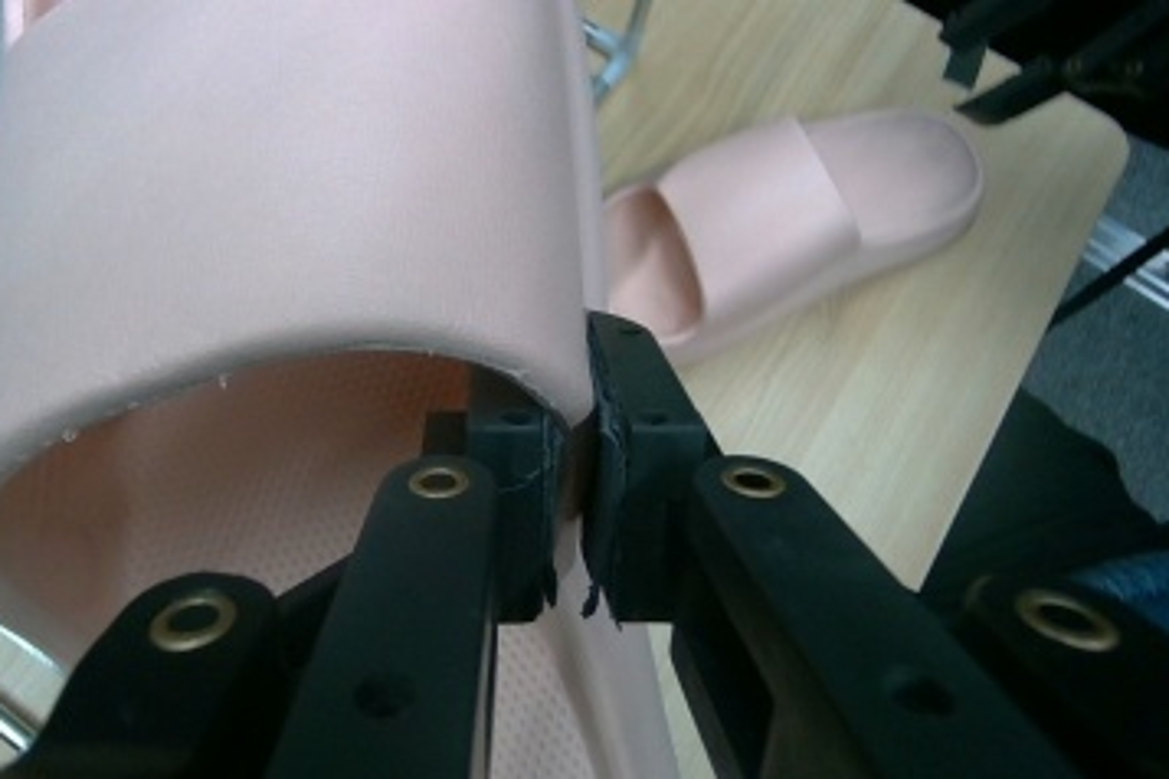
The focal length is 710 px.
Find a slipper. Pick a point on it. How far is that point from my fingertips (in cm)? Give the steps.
Where the fingertips would meet: pixel (539, 362), depth: about 10.8 cm
Slipper: pixel (800, 207), depth: about 32.8 cm
Forward = object depth - fingertip depth = 32.8 - 10.8 = 22.0 cm
Right of the fingertips: about 13.1 cm
Down from the fingertips: about -8.1 cm
Straight-line distance = sqrt(forward^2 + right^2 + down^2) = sqrt(22.0^2 + 13.1^2 + (-8.1)^2) = 26.9 cm
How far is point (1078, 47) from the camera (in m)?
0.339
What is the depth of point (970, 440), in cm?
38.4
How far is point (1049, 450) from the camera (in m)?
0.457
